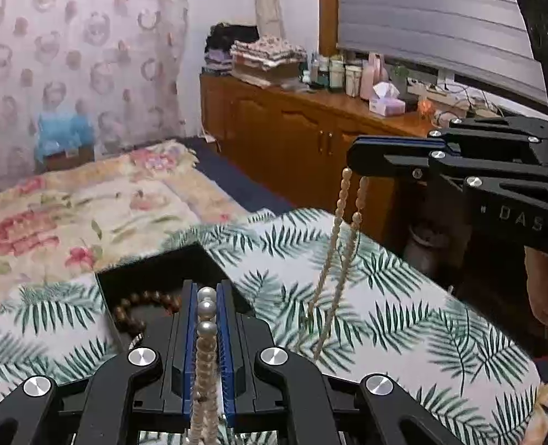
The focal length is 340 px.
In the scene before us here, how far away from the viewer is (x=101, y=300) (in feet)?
1.198

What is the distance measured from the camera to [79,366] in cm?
28.5

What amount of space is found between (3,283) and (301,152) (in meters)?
1.443

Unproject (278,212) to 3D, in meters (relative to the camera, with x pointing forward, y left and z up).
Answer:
(1.121, -0.017, 0.031)

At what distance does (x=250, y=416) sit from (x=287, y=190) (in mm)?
1844

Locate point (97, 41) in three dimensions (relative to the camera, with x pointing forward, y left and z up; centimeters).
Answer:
(160.8, 100.7, 108.9)

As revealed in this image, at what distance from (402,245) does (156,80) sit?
1767mm

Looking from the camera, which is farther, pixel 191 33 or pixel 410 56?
pixel 191 33

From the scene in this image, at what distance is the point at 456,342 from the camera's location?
0.362 metres

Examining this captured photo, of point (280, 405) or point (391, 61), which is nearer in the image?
point (280, 405)

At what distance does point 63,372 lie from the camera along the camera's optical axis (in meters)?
0.274

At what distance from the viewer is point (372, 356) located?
346 mm

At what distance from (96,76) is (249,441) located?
6.860 feet

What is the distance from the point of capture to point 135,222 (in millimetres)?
1012

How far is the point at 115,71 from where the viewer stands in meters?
1.767

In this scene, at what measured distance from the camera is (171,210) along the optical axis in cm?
108.6

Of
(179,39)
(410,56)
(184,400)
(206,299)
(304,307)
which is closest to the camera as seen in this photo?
(184,400)

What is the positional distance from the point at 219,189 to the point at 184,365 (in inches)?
46.47

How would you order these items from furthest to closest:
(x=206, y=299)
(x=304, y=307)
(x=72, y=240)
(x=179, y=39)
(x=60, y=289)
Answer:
(x=179, y=39)
(x=72, y=240)
(x=60, y=289)
(x=304, y=307)
(x=206, y=299)

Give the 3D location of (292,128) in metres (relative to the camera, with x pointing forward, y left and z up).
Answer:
(1.703, -0.103, 0.479)

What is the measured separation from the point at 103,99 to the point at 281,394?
85.25 inches

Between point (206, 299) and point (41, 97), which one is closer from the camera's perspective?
point (206, 299)

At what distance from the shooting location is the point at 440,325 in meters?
0.385
